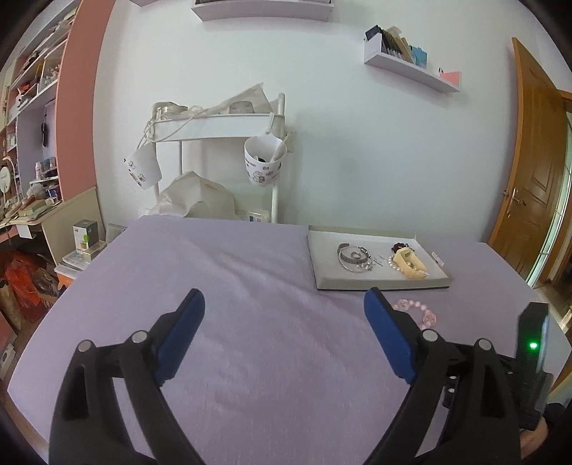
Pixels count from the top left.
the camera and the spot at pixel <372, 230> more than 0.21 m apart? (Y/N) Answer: Y.
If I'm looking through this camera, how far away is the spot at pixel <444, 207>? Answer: 0.89 m.
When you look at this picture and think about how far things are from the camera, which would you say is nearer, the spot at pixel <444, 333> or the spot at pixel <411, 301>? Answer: The spot at pixel <444, 333>.
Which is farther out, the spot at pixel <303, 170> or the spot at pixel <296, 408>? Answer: The spot at pixel <303, 170>.
